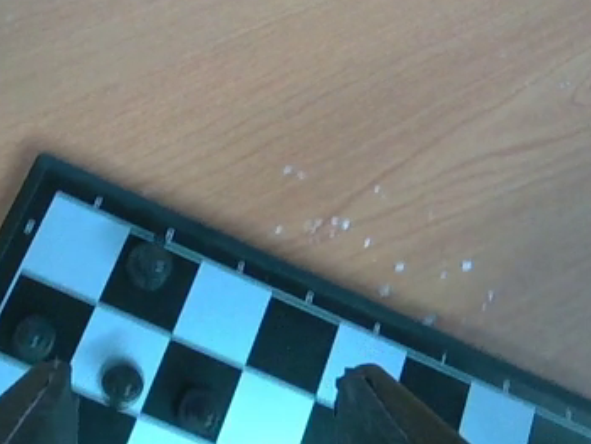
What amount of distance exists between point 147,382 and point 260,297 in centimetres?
5.6

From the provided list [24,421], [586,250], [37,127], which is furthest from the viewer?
[586,250]

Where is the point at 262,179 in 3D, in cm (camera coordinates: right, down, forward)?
(-1.5, -1.9, 29.9)

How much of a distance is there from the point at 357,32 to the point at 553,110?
4.42 inches

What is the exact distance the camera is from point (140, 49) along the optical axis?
289mm

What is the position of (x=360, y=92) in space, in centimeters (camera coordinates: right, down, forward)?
(3.1, -6.3, 32.4)

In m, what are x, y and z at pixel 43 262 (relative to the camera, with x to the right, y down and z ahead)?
(-0.097, 0.016, 0.245)

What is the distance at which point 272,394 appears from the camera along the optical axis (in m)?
0.27

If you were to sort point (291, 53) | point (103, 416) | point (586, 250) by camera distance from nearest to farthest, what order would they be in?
1. point (103, 416)
2. point (291, 53)
3. point (586, 250)

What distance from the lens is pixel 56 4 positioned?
11.00 inches

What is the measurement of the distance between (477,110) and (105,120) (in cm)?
18.5

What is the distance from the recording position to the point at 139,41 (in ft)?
0.95

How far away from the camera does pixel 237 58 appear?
1.000ft

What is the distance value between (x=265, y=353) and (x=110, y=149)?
107 millimetres

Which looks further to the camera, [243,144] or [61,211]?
[243,144]

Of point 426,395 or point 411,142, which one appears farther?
point 411,142

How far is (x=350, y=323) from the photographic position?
28.4 cm

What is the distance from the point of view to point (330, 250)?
0.998 feet

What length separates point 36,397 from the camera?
80 mm

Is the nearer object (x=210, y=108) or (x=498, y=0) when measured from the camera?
(x=210, y=108)

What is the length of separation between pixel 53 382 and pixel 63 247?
0.17 meters

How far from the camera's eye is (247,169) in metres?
0.30

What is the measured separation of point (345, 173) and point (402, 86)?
0.06m
